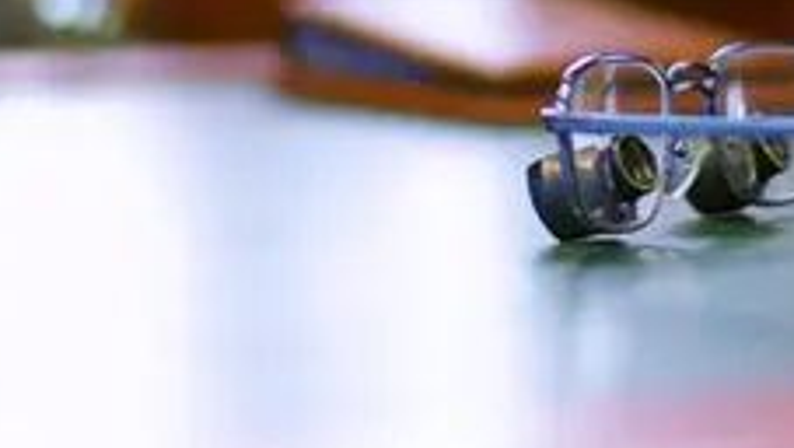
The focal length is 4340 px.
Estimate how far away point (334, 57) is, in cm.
167.6
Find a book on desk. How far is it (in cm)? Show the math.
Pixel: (463, 40)
Edge pixels: (285, 47), (732, 33)
Size in the image = √((732 - 285)² + (47 - 33)²) = 447 px
Physical size ≈ 16.9 cm
Distance from the camera = focal length × physical size / size in the image = 4340 × 16.9 / 447 = 164.1 cm
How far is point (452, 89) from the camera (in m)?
1.569
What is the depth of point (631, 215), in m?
1.204
